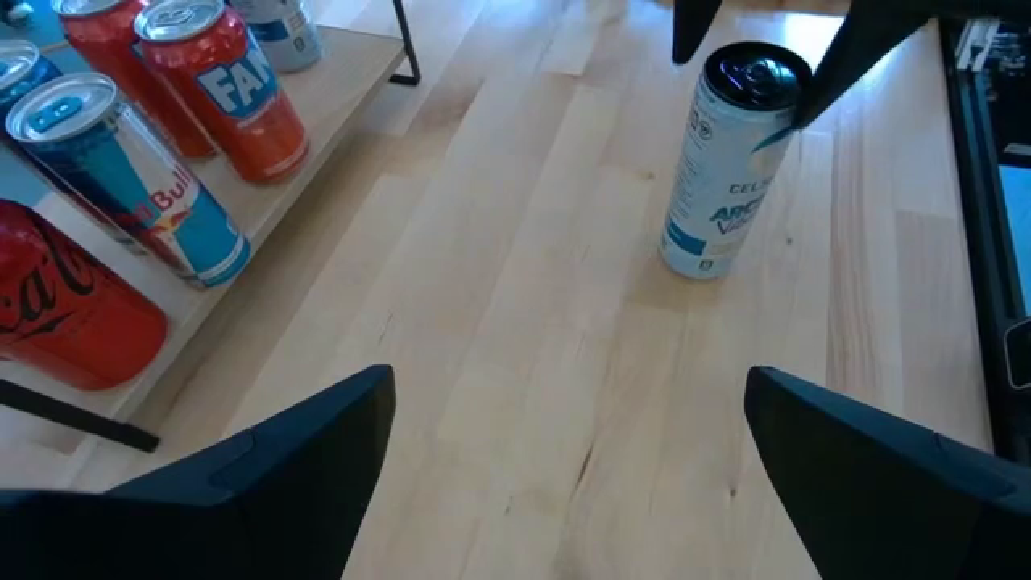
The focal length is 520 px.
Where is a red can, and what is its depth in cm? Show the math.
Location: (202, 49)
Opposite edges: (193, 110), (263, 53)
Size in the image = √((263 - 193)² + (110 - 53)²) = 90 px
True size ≈ 5.9 cm
Depth = focal length × true size / size in the image = 520 × 5.9 / 90 = 34.1 cm
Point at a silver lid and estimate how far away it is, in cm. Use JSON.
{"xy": [66, 105], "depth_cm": 26.1}
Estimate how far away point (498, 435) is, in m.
0.337
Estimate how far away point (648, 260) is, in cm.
39.8
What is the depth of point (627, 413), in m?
0.338
